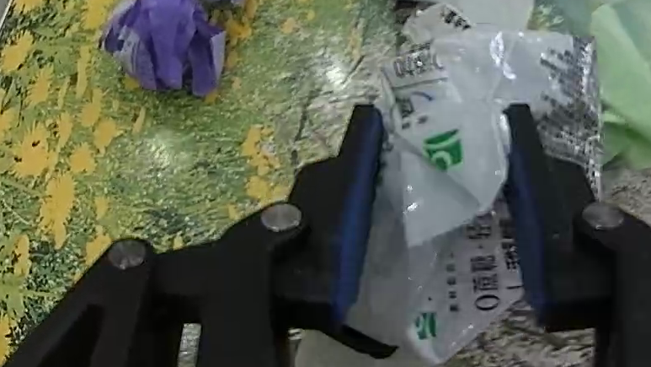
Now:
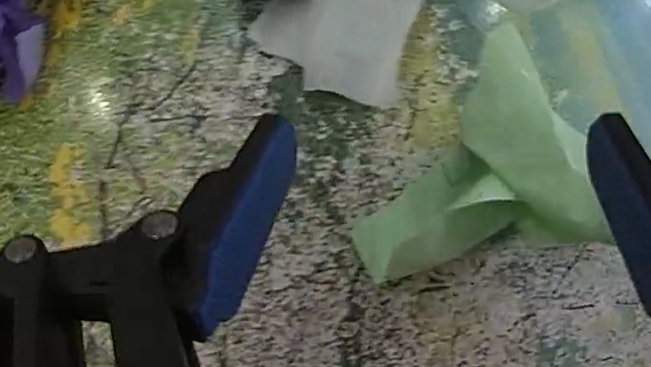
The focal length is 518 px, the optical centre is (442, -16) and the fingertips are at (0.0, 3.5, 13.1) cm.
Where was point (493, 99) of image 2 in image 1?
[606, 57]
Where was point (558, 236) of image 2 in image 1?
out of view
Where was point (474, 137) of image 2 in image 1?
[594, 86]
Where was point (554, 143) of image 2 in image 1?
out of view
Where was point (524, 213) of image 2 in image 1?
[631, 141]
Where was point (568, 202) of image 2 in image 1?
out of view
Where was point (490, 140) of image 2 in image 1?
[606, 86]
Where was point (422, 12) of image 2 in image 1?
[534, 10]
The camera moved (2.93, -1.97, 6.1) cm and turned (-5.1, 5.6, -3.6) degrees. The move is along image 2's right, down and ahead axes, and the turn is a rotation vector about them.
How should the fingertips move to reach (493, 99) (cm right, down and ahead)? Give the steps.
In image 1: (606, 57)
Lens distortion: small
Corrected for the turn = (606, 57) rotated by (5.1, -5.6, 3.6) degrees = (547, 17)
Parallax in y = 17 - 99 = -82 px
Pixels from centre = 17 - (-16) = 33 px
Depth = (focal length * move down - pixels from centre * move ahead) / parallax = (518 * (-1.97) - 33 * 6.1) / (-82) = (-1020.46 - 201.3) / (-82) = -1221.76 / (-82) = 14.9 cm
Right of the camera = (x - centre x) * depth / focal length = (493 - 442) * 14.9 / 518 = 1.5 cm
Down from the camera = (y - centre y) * depth / focal length = (99 - (-16)) * 14.9 / 518 = 3.3 cm
From the fingertips = (right, down, depth) - fingertips = (1.5, 3.3, 14.9) - (0.0, 3.5, 13.1) = (1.5, -0.2, 1.8) cm
Between the fingers? no
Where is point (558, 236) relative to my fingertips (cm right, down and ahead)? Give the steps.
In image 1: out of view, so can't triangulate
Estimated depth: about 14.3 cm
Right of the camera: about 3.6 cm
Down from the camera: about 7.7 cm
From the fingertips = (right, down, depth) - fingertips = (3.6, 7.7, 14.3) - (0.0, 3.5, 13.1) = (3.6, 4.2, 1.2) cm
Between the fingers? no
